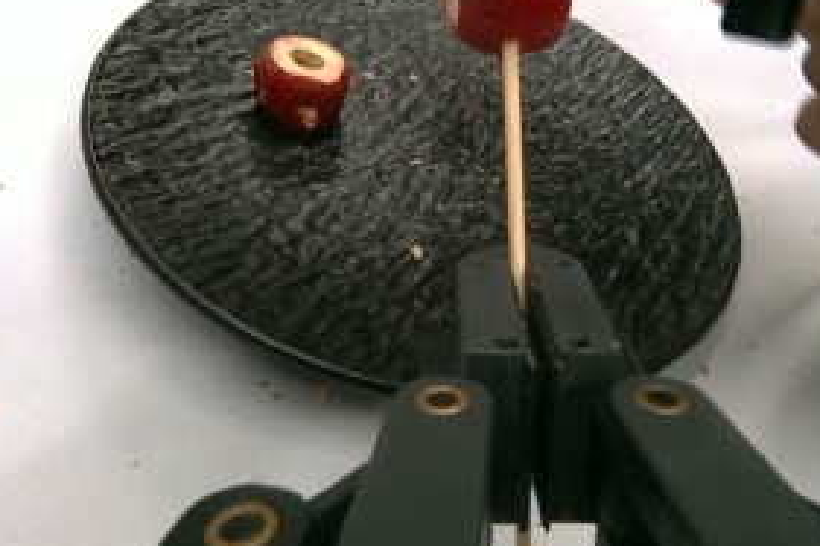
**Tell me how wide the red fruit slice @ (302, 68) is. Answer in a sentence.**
The real-world width of the red fruit slice @ (302, 68) is close to 2.9 cm.

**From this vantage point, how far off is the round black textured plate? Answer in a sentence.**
The estimated depth of the round black textured plate from the camera is 17.3 cm.

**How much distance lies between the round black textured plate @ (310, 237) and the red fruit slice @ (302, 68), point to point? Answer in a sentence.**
Taking depth into account, the round black textured plate @ (310, 237) and the red fruit slice @ (302, 68) are 5.6 cm apart.

